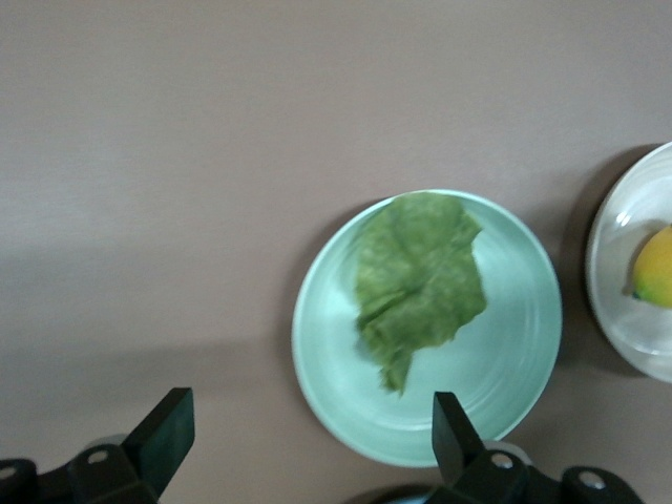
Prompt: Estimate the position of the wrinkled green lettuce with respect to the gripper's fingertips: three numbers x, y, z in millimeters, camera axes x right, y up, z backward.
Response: (66, 39, -122)

